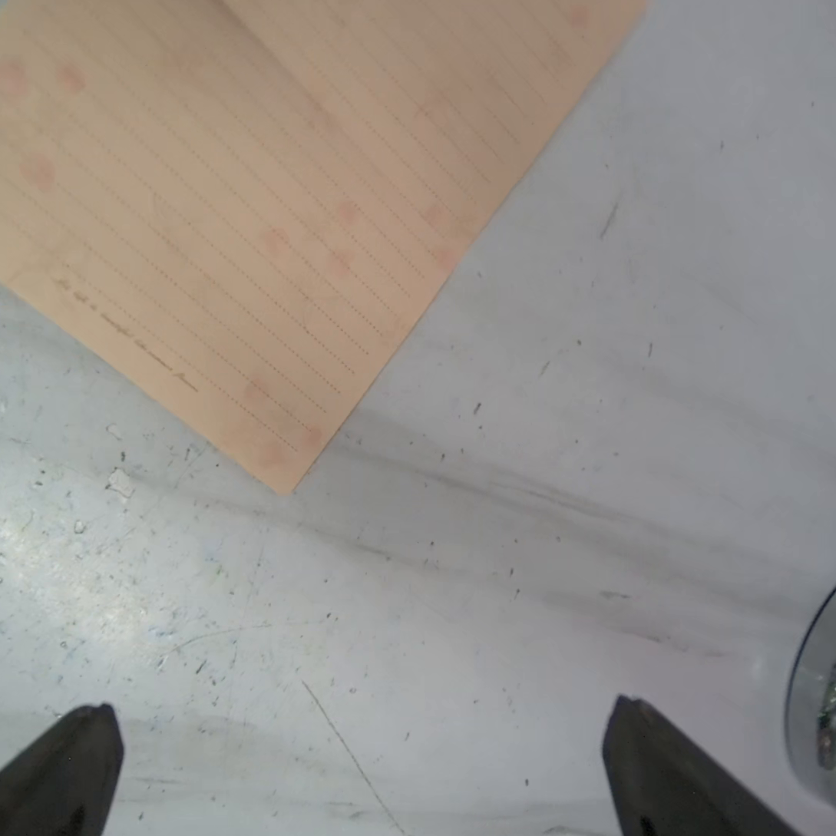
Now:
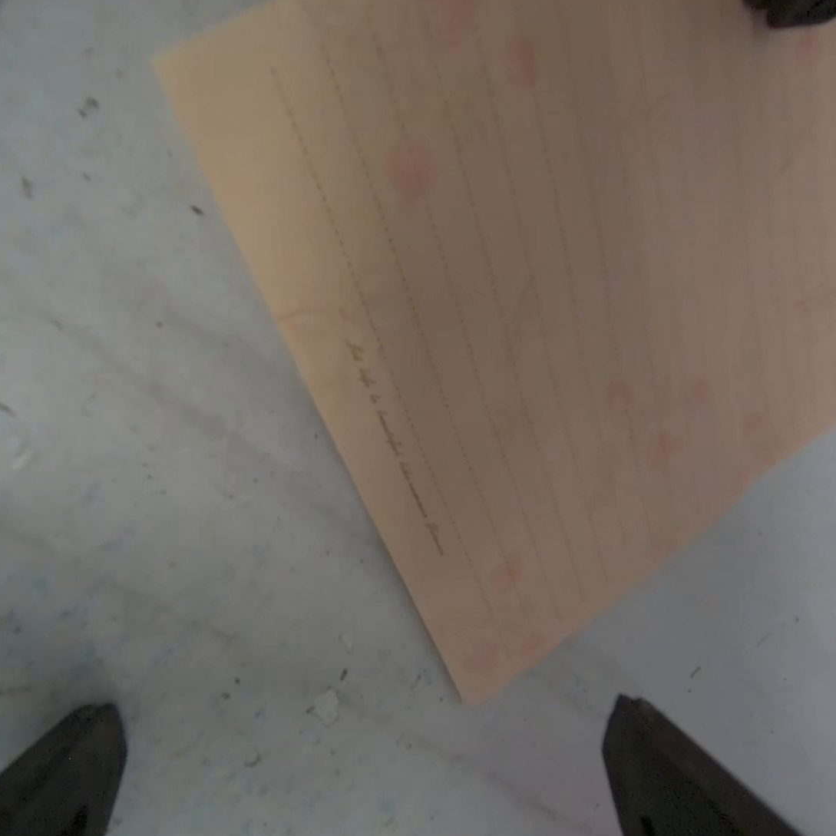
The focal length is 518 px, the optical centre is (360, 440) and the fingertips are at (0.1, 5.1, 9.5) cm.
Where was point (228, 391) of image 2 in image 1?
out of view
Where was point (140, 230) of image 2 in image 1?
out of view
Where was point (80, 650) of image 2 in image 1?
out of view
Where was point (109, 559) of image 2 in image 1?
out of view
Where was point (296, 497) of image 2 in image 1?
[28, 338]
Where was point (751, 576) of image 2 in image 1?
[506, 323]
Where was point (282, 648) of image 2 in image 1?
[66, 443]
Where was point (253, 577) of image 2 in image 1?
[22, 397]
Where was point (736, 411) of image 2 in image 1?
[406, 210]
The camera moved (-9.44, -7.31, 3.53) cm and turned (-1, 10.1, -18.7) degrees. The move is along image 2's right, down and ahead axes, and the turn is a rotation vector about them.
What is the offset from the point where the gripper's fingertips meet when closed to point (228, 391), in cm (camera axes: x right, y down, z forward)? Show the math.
In image 1: out of view, so can't triangulate
Depth: about 8.7 cm
Right of the camera = (x - centre x) * depth / focal length = (228 - 360) * 8.7 / 518 = -2.2 cm
Down from the camera = (y - centre y) * depth / focal length = (391 - 440) * 8.7 / 518 = -0.8 cm
Offset = (right, down, depth) - fingertips = (-2.2, -0.8, 8.7) - (0.1, 5.1, 9.5) = (-2.3, -5.9, -0.8) cm
Between the fingers? no
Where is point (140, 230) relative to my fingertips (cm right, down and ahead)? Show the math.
In image 1: out of view, so can't triangulate
Depth: about 7.6 cm
Right of the camera: about -3.2 cm
Down from the camera: about -2.9 cm
Offset = (right, down, depth) - fingertips = (-3.2, -2.9, 7.6) - (0.1, 5.1, 9.5) = (-3.3, -8.0, -1.9) cm
Between the fingers? no
